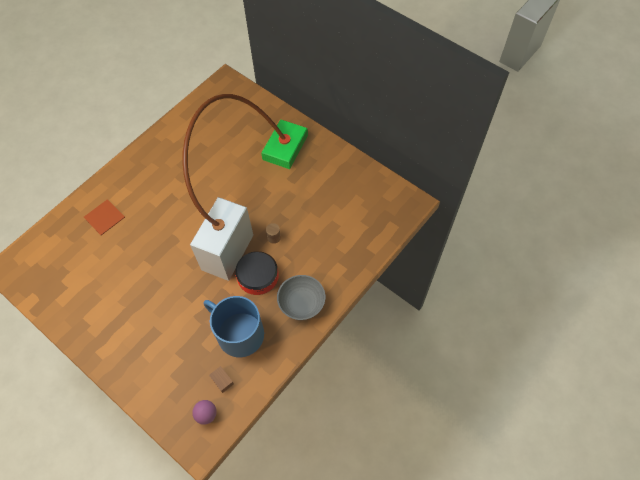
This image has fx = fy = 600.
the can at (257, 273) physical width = 8 centimetres
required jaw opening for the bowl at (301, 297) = 9 centimetres
